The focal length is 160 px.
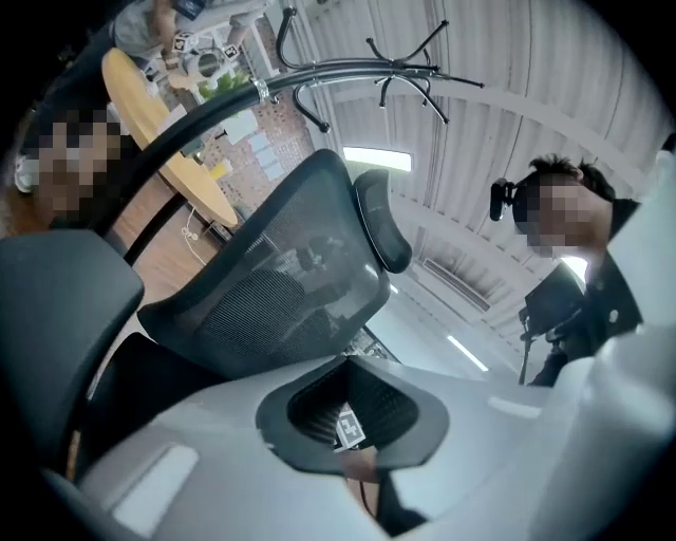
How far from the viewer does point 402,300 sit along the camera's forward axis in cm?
407.6

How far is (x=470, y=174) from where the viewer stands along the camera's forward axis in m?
1.35

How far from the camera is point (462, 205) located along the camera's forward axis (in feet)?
5.53

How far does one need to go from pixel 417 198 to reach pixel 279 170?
2.27m

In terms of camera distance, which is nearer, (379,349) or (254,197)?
(254,197)

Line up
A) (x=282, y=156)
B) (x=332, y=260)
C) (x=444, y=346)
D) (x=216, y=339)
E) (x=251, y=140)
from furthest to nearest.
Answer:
(x=444, y=346) → (x=282, y=156) → (x=251, y=140) → (x=332, y=260) → (x=216, y=339)

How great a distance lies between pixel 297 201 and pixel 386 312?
4.24 m

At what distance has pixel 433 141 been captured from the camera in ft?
4.62

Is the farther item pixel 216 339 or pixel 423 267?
pixel 423 267

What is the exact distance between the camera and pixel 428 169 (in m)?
1.75

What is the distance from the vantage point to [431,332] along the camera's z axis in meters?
3.58

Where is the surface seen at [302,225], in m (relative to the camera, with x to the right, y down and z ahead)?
(-0.080, -0.095, 0.309)

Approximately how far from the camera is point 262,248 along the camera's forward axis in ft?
0.86

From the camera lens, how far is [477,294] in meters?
2.06

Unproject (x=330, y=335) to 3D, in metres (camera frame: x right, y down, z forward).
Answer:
(-0.035, 0.178, 0.433)

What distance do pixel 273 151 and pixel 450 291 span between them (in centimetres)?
368.6

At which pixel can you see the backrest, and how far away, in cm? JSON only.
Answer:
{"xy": [275, 296], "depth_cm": 29.6}

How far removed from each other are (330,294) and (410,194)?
8.347 feet
